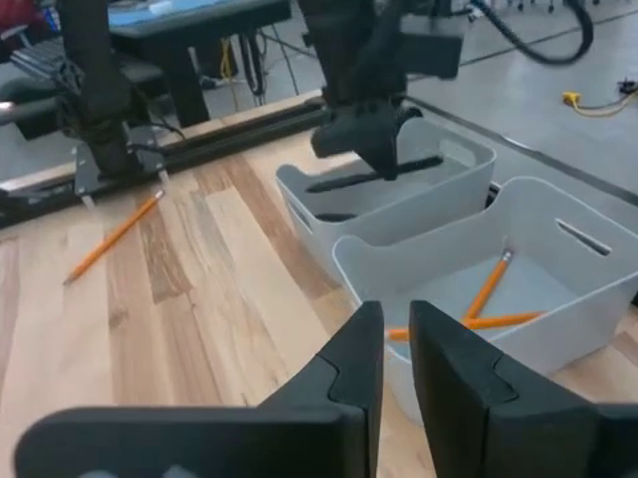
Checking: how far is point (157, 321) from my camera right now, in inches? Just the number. 16.6
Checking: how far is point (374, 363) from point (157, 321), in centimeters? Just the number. 38.8
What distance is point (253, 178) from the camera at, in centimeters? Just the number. 62.0
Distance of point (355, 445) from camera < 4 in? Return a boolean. true
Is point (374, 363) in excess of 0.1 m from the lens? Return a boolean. false
